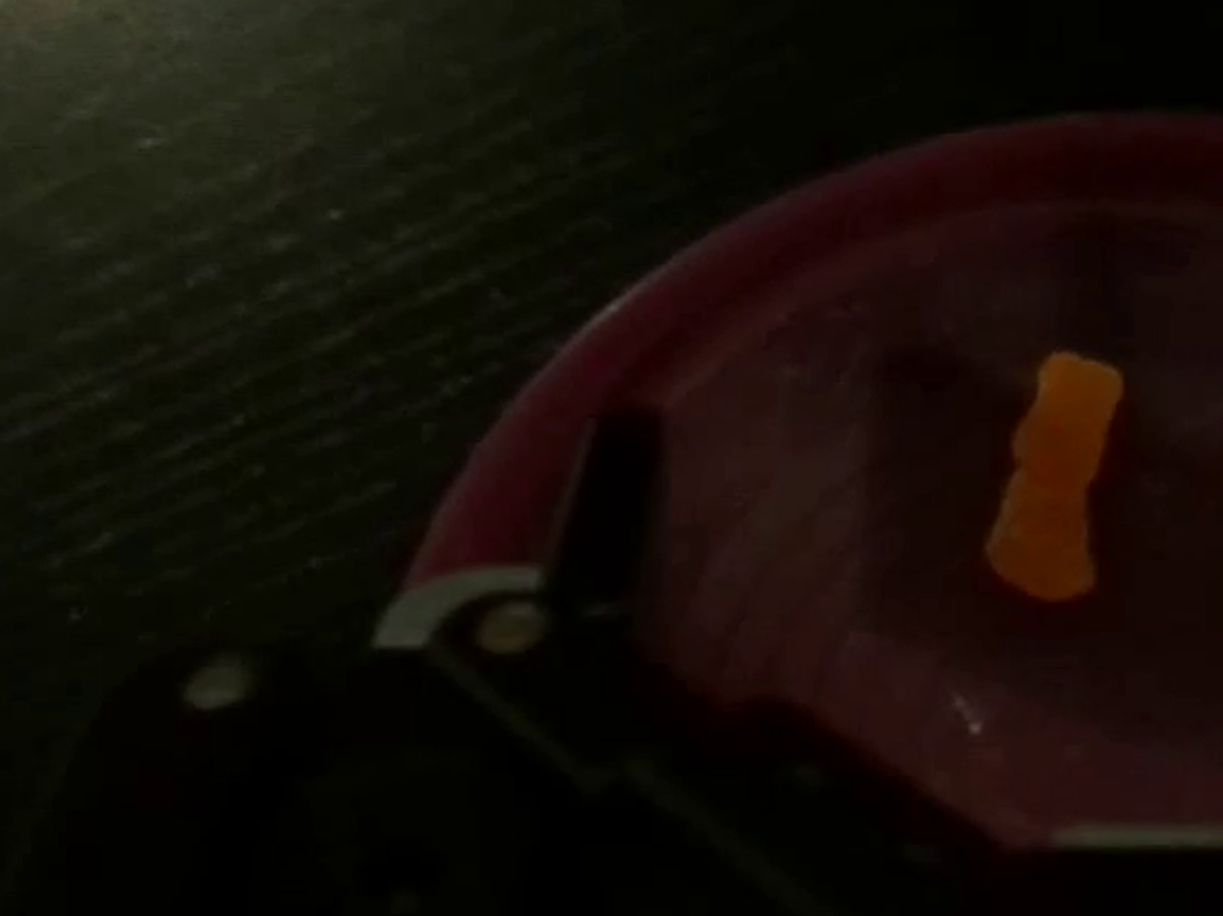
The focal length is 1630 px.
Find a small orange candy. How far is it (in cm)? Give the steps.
Pixel: (1039, 545)
Edge pixels: (1034, 597), (1071, 355)
Span in the image = √((1071 - 1034)² + (597 - 355)²) = 245 px
True span ≈ 3.3 cm
Depth = focal length × true span / span in the image = 1630 × 3.3 / 245 = 22.0 cm
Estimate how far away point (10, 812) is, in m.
0.230
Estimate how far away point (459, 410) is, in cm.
21.6
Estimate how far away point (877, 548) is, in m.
0.221
